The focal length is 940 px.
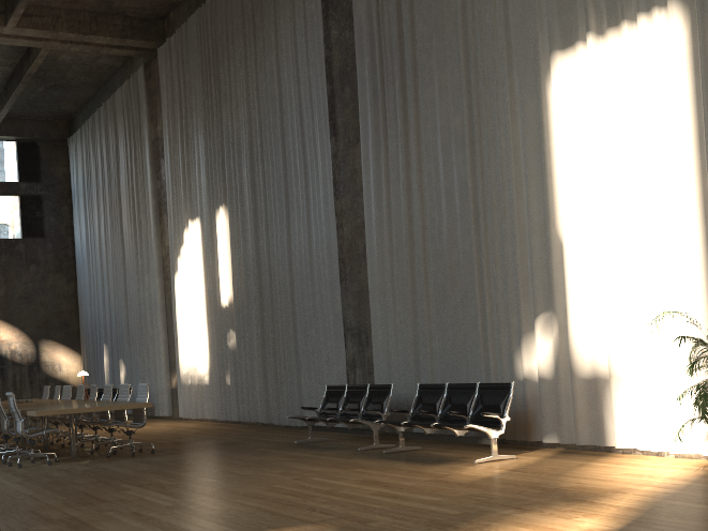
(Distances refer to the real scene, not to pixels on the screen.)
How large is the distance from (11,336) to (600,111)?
23.0 meters

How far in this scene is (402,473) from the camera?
9435 millimetres

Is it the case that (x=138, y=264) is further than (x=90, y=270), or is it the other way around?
(x=90, y=270)

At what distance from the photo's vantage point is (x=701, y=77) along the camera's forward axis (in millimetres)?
9088

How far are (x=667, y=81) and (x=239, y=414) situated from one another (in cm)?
1140

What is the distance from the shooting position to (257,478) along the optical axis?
9726 mm

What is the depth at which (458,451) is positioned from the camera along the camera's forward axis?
11297mm

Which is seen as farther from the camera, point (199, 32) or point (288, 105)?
point (199, 32)

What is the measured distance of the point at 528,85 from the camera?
11201mm

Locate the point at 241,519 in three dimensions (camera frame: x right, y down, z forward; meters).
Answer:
(-0.87, 1.97, 7.13)

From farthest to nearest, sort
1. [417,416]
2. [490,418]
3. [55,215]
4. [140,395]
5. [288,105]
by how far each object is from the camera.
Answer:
[55,215], [288,105], [140,395], [417,416], [490,418]

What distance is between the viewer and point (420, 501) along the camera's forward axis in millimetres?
7578

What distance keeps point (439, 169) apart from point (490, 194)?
115 centimetres

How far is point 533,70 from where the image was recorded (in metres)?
11.2

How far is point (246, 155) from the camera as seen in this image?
17.9 metres

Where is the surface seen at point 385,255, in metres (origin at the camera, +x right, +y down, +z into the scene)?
(0.45, -0.14, 13.91)

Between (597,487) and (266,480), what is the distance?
338cm

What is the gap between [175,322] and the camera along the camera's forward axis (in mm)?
21505

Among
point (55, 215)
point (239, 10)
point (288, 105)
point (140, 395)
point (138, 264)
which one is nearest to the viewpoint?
point (140, 395)

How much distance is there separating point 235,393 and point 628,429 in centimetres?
1010

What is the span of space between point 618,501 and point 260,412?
1113 centimetres

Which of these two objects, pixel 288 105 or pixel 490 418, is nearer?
pixel 490 418

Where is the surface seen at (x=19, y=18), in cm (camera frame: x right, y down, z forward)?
(-728, -536, 2057)
